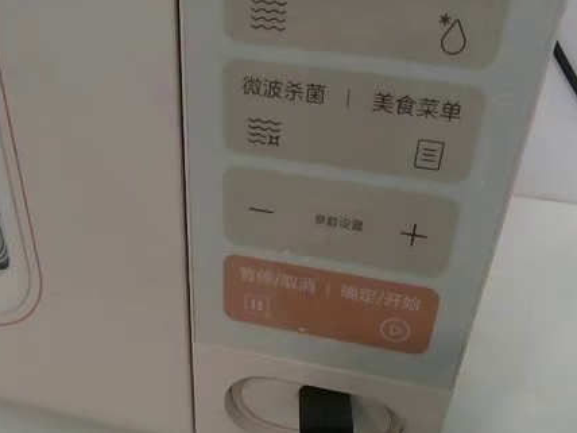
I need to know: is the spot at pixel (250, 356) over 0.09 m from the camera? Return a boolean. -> True
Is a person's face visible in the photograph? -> No, it is not.
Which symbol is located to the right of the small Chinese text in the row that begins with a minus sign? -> A plus sign is to the right of the text.
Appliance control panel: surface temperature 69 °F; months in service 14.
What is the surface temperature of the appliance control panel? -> 69 °F
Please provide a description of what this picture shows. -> The picture shows a close-up of a pale appliance's control panel, with Chinese labels and simple icons on beige and orange touch areas.
